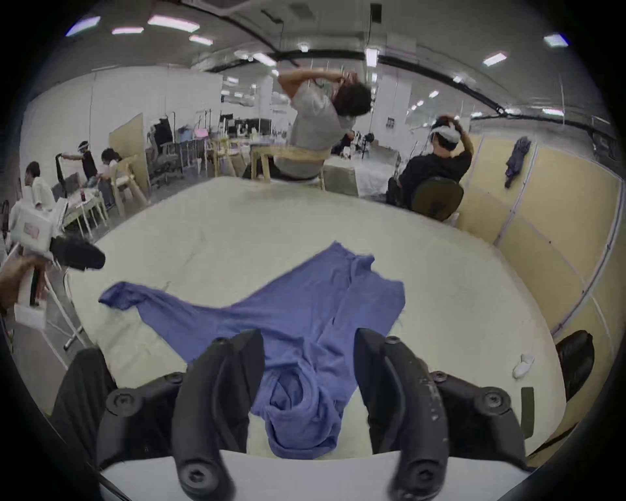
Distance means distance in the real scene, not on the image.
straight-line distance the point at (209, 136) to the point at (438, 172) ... 382 centimetres
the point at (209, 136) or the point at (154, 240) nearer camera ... the point at (154, 240)
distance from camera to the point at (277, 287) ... 42 centimetres
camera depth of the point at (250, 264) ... 47 centimetres
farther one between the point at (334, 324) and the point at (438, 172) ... the point at (438, 172)
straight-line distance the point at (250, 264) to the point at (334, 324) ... 26 centimetres
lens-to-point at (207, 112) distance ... 362 centimetres
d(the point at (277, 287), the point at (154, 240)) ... 50 centimetres
